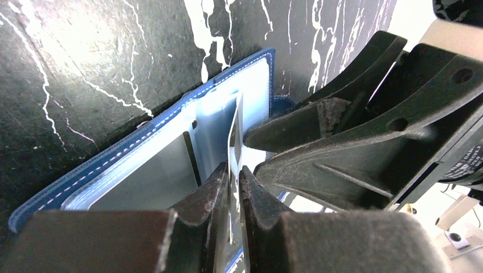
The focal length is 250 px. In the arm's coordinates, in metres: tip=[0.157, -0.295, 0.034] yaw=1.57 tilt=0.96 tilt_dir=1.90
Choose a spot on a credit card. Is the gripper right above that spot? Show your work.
Credit card: pixel (238, 135)
Where the gripper would land: (229, 166)
Offset right in the image ≈ 0.020 m
Offset up in the image ≈ 0.009 m
Image right, in the arm's axes = (cos(yaw), sin(yaw)) = (cos(1.57), sin(1.57)) = (0.001, 1.000)
Image up, in the arm's axes = (-sin(yaw), cos(yaw)) = (-1.000, 0.001)
Move = offset right × image right + offset up × image up = 0.020 × (0.001, 1.000) + 0.009 × (-1.000, 0.001) = (-0.009, 0.020) m
New position = tip + move = (0.157, -0.295) + (-0.009, 0.020) = (0.148, -0.275) m
Distance to move = √((-0.009)² + 0.020²) = 0.022 m
Lined up (within 0.02 m)? 0.022 ≥ 0.02, so no
